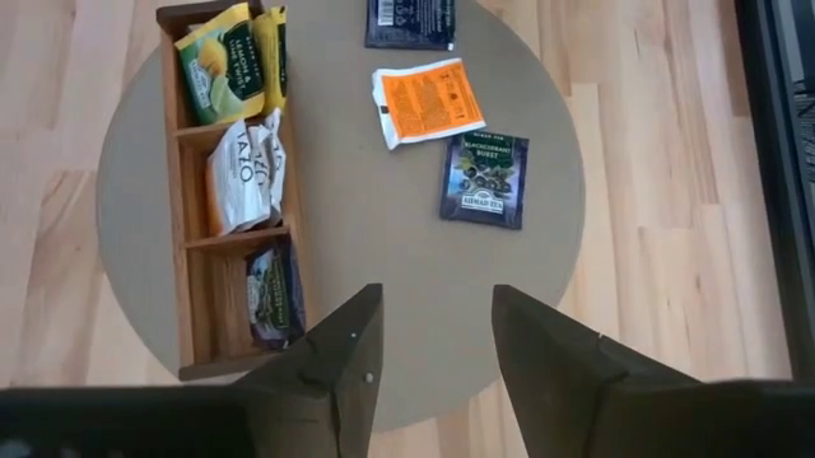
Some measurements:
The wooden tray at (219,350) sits 23.0 centimetres from the gripper's fingertips.
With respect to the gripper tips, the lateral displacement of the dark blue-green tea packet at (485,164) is 5.3 centimetres right.
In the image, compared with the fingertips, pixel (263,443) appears lower.
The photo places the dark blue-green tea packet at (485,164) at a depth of 32.3 centimetres.
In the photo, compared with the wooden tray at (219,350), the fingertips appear higher.
